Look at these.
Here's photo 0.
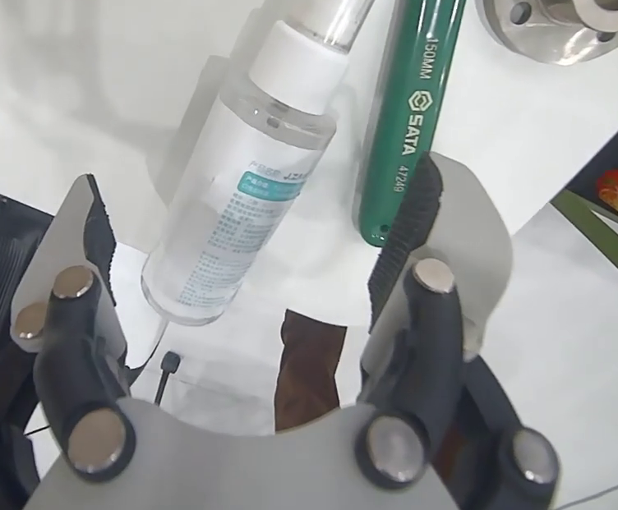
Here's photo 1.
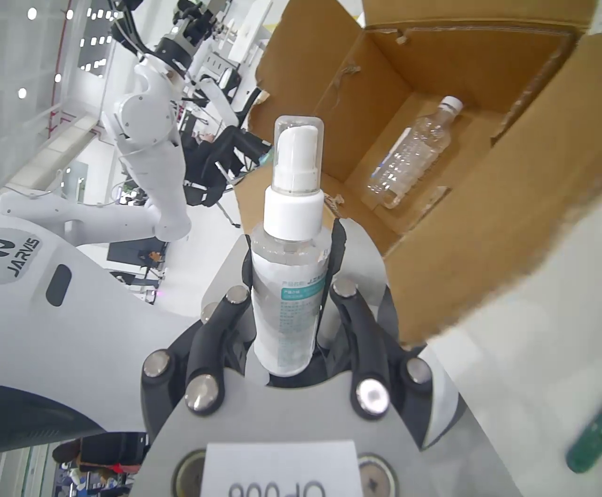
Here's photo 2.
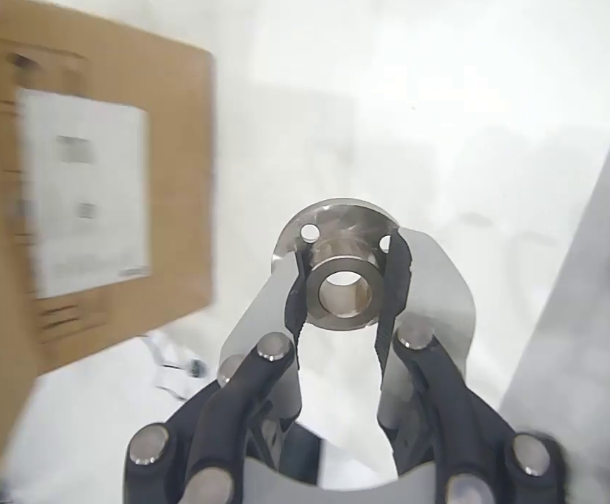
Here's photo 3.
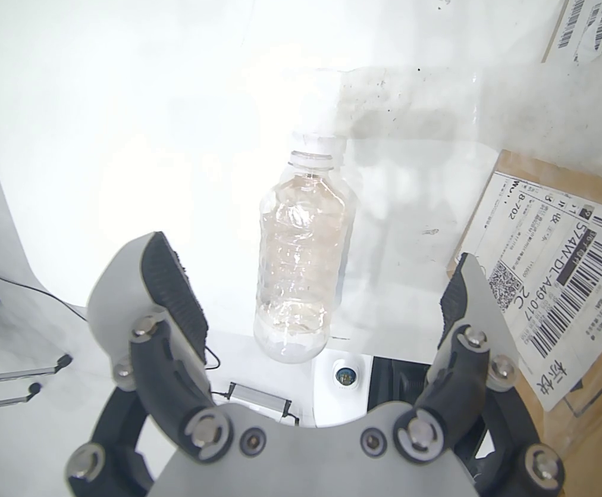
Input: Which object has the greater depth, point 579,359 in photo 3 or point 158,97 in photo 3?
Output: Point 158,97 in photo 3
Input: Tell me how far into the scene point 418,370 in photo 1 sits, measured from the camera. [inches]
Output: About 2.6 inches
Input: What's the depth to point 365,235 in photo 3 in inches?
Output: About 9.5 inches
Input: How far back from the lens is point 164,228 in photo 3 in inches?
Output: About 10.9 inches
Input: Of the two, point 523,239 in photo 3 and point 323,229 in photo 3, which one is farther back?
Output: Point 323,229 in photo 3
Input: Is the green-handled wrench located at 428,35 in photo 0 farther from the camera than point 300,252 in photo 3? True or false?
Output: False
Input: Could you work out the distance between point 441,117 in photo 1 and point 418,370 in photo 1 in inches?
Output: About 15.5 inches
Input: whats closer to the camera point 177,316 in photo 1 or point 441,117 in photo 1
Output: Point 441,117 in photo 1
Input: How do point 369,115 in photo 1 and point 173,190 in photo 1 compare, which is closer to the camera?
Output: Point 369,115 in photo 1
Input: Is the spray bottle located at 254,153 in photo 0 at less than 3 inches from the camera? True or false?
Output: False
